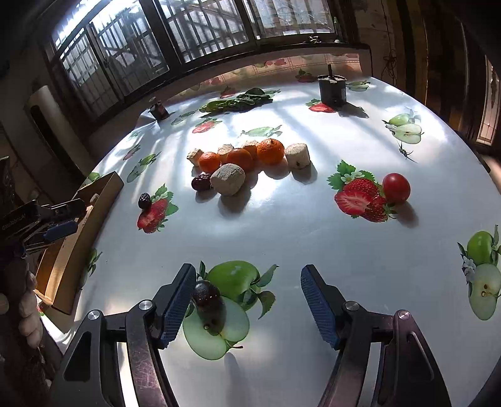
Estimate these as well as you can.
Q: Suppose the planner flips the frame vertically. Which side, left or right, holds the cherry tomato at (x=395, y=185)?
A: right
Q: If a plate must go to the left of both the beige chunk at (x=228, y=178) and the cherry tomato at (x=395, y=185) in the image, which one must it go beside, the cherry tomato at (x=395, y=185) or the beige chunk at (x=228, y=178)?
A: the beige chunk
